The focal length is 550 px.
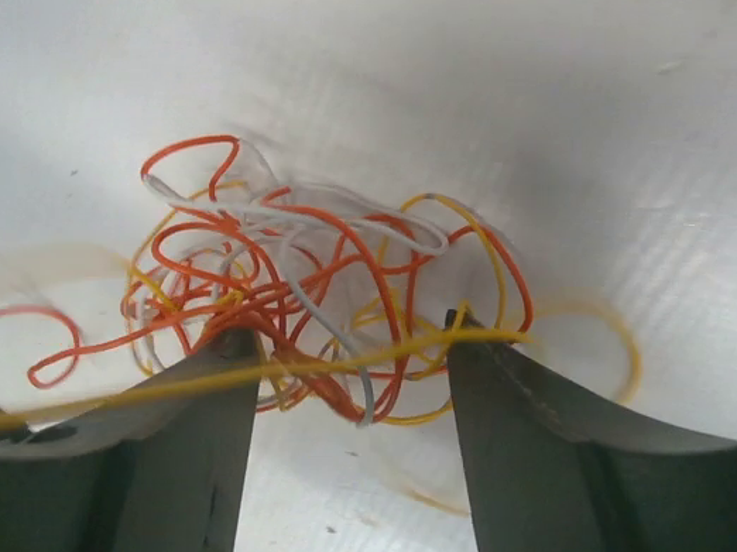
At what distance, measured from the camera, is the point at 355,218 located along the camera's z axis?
0.16 metres

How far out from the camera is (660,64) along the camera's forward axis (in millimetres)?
134

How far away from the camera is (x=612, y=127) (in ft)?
0.46

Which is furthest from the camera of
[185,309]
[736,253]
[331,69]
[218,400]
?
[185,309]

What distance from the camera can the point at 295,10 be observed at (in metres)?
0.16

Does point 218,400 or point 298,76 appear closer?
point 218,400

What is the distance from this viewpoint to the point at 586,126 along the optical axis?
0.14m

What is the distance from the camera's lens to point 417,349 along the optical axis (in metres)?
0.15

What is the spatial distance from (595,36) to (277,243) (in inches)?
3.96

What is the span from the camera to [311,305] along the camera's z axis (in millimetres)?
149

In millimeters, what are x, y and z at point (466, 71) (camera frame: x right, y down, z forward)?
(26, -55, 147)

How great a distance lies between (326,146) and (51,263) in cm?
11.5

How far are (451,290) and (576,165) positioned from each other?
0.05 metres

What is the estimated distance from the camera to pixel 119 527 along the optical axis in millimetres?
62

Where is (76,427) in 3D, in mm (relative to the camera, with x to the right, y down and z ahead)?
(-41, 21, 77)

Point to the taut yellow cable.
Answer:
(328, 363)

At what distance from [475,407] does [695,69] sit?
0.320 ft
